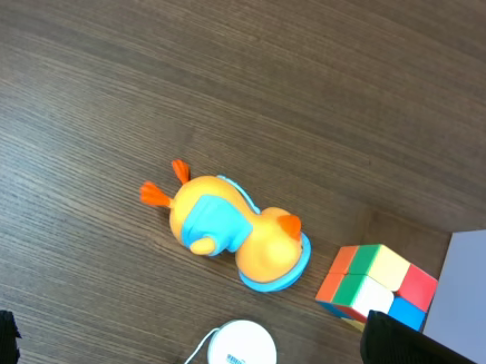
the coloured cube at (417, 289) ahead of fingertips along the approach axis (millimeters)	120
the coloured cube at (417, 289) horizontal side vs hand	right
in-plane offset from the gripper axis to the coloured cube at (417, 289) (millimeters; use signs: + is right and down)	(153, 88)
